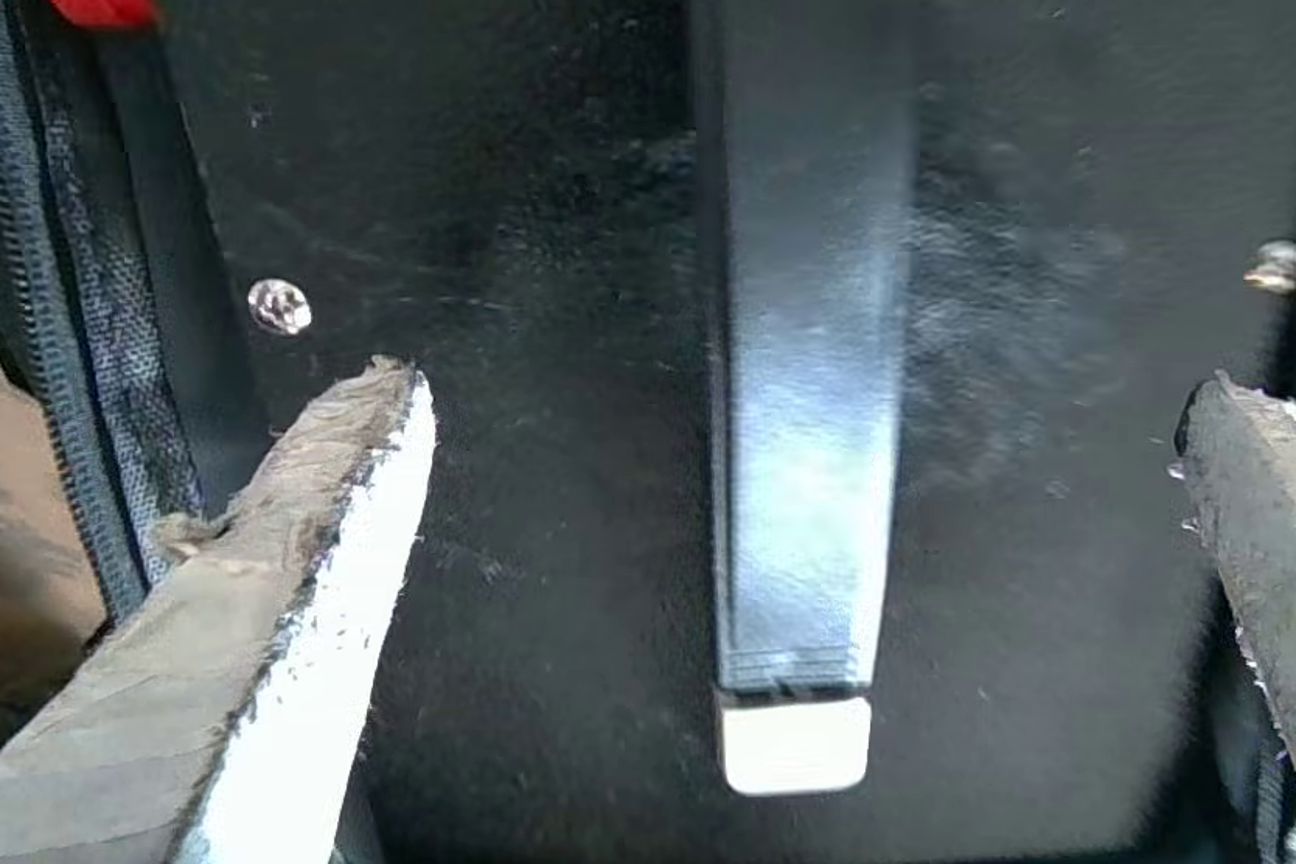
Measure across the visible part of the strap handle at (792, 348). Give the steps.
Physical span ≈ 2.6 cm
Endpoints: (714, 351), (902, 344)
Span in the image = √((902 - 714)² + (351 - 344)²) = 188 px
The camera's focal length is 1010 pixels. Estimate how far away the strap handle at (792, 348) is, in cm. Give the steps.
Depth = focal length · physical span / span in the image = 1010 · 2.6 / 188 = 14.0 cm
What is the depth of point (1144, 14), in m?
0.137
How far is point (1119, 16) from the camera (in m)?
0.137
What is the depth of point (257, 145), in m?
0.136
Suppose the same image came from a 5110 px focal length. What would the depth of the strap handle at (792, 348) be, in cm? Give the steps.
Depth = focal length · physical span / span in the image = 5110 · 2.6 / 188 = 70.7 cm
